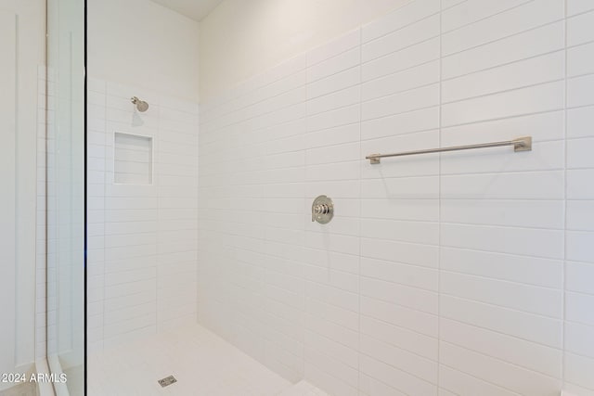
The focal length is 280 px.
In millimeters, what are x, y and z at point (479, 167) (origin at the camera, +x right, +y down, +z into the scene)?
(669, -112, 1023)

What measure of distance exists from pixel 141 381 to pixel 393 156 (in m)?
2.00

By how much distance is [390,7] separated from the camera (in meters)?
1.26

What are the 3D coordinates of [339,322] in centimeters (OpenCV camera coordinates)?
(22, 65, 147)

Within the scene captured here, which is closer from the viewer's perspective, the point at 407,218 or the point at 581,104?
the point at 581,104

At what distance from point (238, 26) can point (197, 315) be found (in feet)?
8.20

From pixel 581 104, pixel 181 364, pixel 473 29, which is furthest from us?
pixel 181 364

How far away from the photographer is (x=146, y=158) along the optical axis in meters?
2.36

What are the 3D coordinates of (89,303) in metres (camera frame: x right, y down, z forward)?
(-1.52, 0.78, 2.05)

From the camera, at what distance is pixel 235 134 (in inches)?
85.2

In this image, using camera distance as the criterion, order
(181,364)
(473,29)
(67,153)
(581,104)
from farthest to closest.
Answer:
(181,364)
(67,153)
(473,29)
(581,104)

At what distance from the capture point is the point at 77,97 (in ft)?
4.65

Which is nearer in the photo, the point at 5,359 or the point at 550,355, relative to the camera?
the point at 550,355

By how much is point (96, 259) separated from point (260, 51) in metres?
1.93

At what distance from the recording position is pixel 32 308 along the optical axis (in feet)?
6.28

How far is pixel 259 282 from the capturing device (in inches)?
76.7

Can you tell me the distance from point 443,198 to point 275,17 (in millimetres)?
1593

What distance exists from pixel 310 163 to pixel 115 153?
5.28ft

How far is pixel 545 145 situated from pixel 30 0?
305cm

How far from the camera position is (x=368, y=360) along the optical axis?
1345 millimetres

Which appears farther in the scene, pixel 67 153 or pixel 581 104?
pixel 67 153

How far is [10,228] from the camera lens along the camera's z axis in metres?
1.85

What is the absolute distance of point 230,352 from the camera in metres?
2.09
